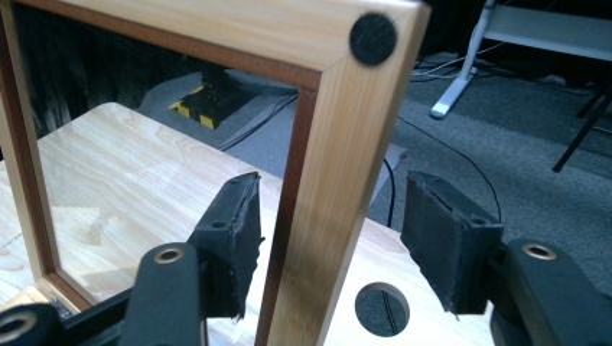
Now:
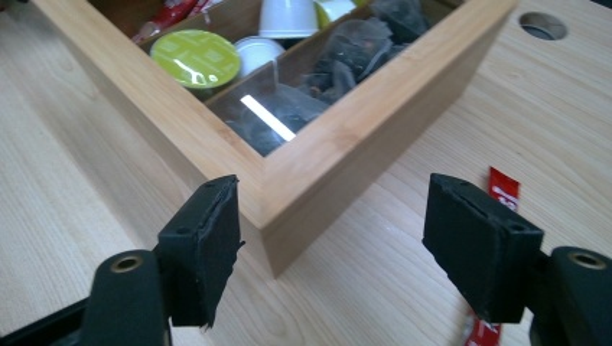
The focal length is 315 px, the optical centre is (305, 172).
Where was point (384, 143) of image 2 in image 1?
out of view
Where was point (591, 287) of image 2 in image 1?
on the gripper
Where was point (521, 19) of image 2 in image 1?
[359, 298]
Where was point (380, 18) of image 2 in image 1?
out of view
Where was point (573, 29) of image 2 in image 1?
[414, 307]
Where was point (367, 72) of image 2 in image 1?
out of view
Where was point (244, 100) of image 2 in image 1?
out of view
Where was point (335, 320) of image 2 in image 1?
out of view
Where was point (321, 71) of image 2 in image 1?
out of view
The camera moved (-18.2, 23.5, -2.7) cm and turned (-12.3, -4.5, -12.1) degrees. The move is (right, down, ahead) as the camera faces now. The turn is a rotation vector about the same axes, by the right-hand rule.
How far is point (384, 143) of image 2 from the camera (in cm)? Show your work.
In image 1: out of view, so can't triangulate
Estimated depth ≈ 18.7 cm
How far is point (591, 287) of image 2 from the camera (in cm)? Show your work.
In image 1: it moves with the camera, so can't triangulate
Estimated depth ≈ 5.5 cm
